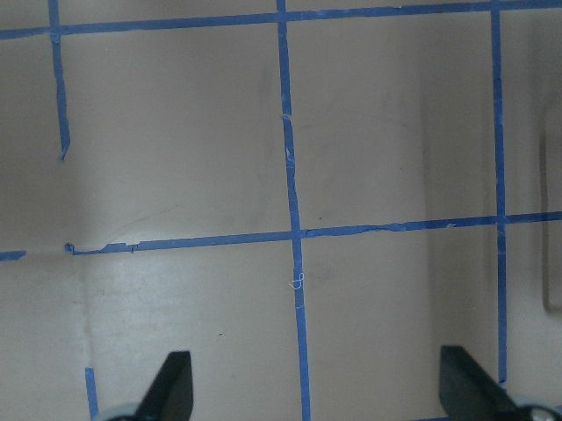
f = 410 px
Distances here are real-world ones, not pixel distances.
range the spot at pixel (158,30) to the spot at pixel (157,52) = 23 mm
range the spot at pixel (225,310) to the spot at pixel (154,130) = 216 mm
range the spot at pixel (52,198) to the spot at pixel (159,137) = 135 mm
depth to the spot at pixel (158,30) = 435 mm
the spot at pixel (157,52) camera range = 437 mm
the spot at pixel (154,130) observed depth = 444 mm
